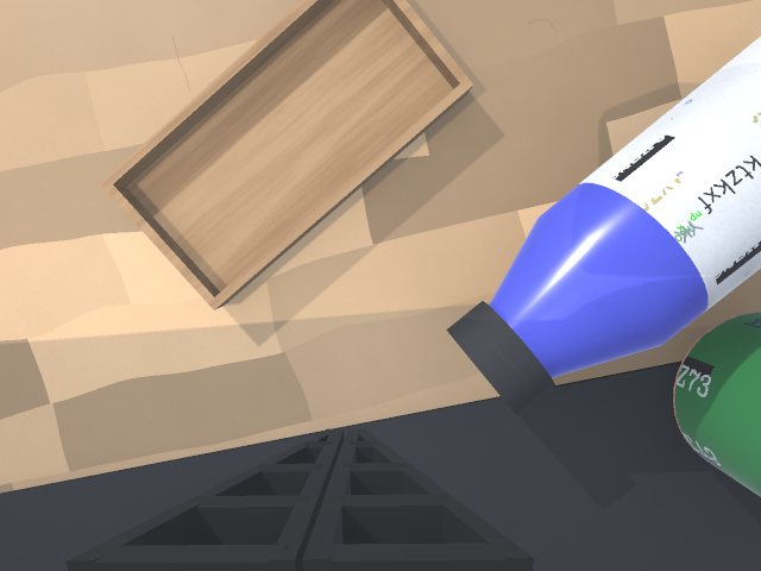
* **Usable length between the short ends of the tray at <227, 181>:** 9.6 cm
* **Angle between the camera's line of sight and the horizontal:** 84 deg
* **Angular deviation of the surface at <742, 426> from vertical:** 0 deg
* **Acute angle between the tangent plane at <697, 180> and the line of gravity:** 61 deg
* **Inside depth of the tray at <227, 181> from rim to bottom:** 0.8 cm
